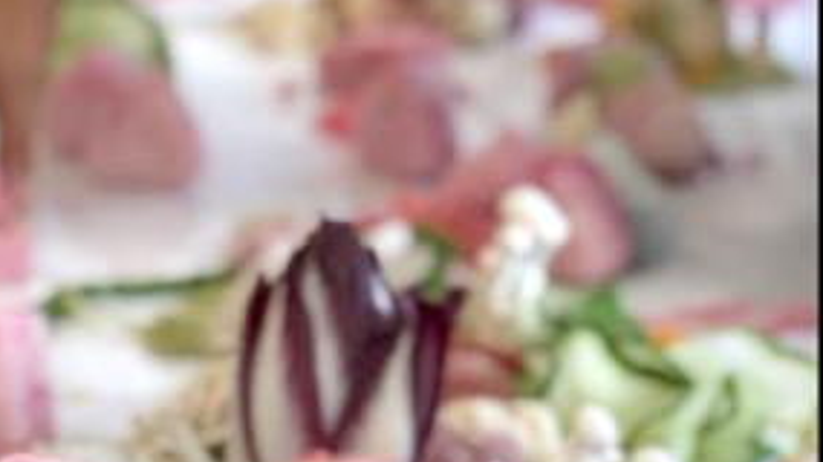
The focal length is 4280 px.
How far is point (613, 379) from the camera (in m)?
1.425
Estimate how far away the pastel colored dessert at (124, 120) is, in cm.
174.4
